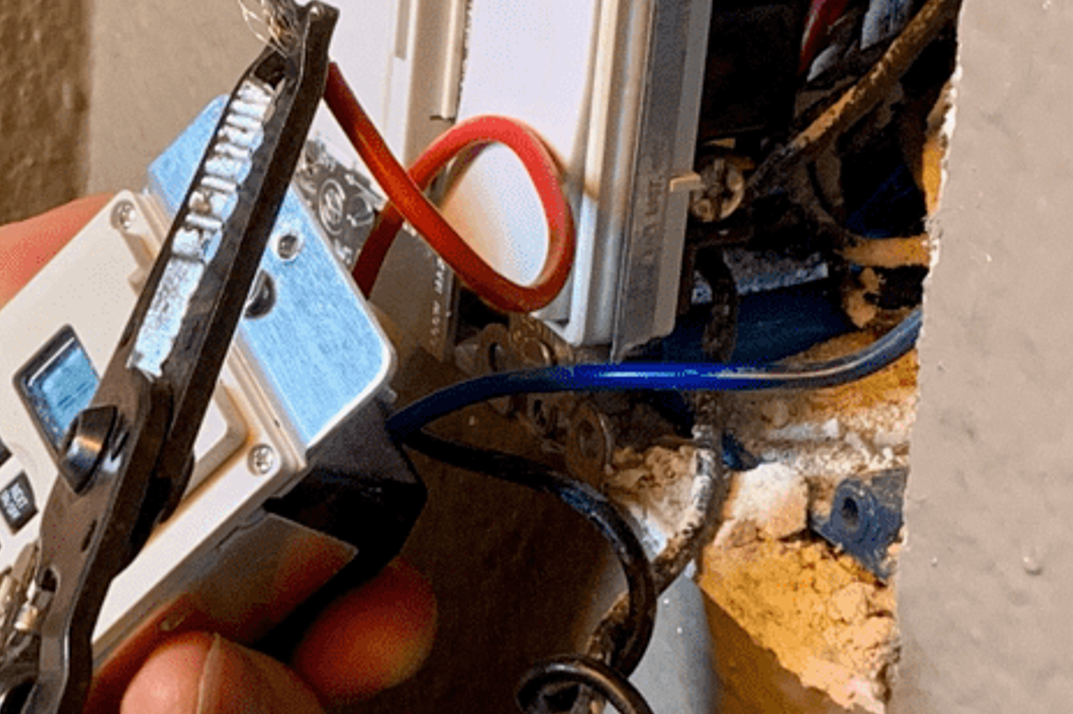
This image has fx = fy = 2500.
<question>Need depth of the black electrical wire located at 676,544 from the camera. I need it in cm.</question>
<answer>Approx. 28.1 cm</answer>
